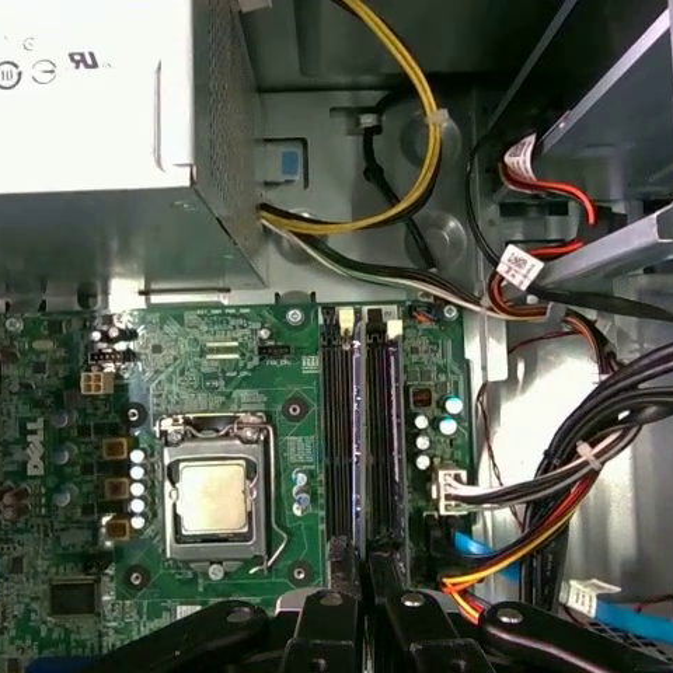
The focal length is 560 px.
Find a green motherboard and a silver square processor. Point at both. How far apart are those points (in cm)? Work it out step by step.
Green motherboard: at (63, 454), depth ≈ 25.5 cm
Silver square processor: at (212, 504), depth ≈ 25.1 cm
Offset in the image plane ≈ 7.3 cm
Depth offset = 25.5 − 25.1 = 0.4 cm
Distance = √(offset in the image plane² + depth offset²) = √(7.3² + 0.4²) = 7.3 cm
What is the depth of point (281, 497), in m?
0.256
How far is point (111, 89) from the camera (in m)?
0.121
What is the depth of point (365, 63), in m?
0.255
